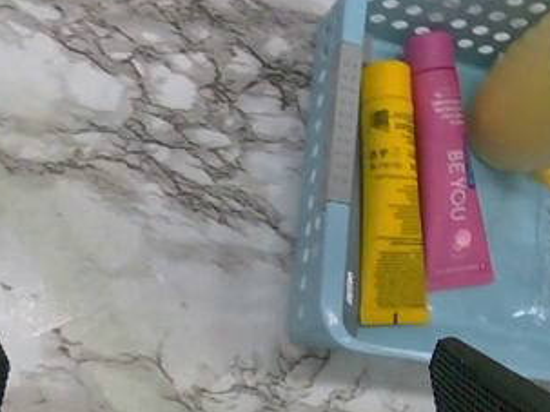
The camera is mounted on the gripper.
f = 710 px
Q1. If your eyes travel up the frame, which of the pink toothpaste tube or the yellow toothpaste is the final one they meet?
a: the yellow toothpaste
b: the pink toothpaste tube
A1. b

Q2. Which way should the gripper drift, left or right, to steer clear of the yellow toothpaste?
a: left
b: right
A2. a

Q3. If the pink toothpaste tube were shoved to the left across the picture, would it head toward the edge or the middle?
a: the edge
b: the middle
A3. b

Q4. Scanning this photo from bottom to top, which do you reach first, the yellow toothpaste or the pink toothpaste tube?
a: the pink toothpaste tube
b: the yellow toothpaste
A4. b

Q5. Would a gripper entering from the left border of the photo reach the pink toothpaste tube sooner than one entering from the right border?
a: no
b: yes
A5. a

